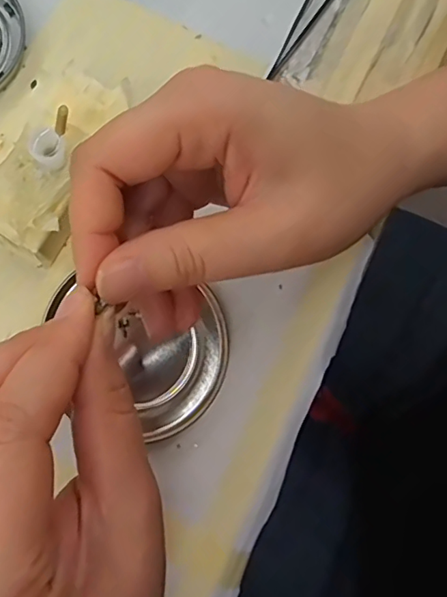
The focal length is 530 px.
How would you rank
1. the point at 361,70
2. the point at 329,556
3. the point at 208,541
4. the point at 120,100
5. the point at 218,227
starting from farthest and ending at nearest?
the point at 329,556
the point at 361,70
the point at 208,541
the point at 120,100
the point at 218,227

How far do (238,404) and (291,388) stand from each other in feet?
0.082

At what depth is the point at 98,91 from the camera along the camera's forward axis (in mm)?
214

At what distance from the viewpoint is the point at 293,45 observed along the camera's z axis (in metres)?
0.261

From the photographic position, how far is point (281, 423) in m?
0.254

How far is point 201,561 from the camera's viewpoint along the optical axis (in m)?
0.235

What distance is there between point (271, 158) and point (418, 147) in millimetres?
65

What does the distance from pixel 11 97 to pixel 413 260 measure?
315mm

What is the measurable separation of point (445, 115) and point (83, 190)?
14.1 cm

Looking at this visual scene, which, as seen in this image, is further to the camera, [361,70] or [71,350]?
[361,70]

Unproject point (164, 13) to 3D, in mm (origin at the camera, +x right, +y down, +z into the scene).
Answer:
(-30, -148, 254)

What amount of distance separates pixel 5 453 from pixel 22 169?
0.126 m

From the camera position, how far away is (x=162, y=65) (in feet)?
0.820

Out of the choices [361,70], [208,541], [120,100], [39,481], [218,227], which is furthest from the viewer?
[361,70]

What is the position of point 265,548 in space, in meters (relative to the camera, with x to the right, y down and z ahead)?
(0.027, 0.176, 0.422)

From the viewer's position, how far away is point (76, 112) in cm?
21.2

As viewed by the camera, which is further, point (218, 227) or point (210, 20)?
point (210, 20)

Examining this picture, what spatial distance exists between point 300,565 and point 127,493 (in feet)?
0.990

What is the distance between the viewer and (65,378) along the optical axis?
0.454 ft

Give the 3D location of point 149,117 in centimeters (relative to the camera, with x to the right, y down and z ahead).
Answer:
(-2.2, -5.3, 14.8)

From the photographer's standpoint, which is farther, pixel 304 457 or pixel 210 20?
pixel 304 457

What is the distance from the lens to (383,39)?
0.262m

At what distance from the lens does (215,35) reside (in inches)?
10.09
